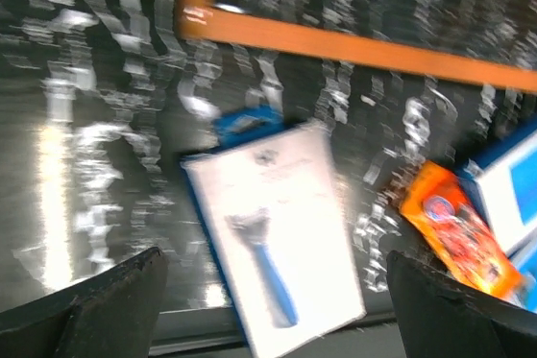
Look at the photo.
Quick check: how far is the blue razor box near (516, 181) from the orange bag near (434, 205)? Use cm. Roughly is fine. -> My estimate is 10 cm.
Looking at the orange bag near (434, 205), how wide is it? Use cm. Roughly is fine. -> Close to 6 cm.
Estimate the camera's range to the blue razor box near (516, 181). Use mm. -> The depth is 399 mm.
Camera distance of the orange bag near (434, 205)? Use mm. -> 385 mm from the camera.
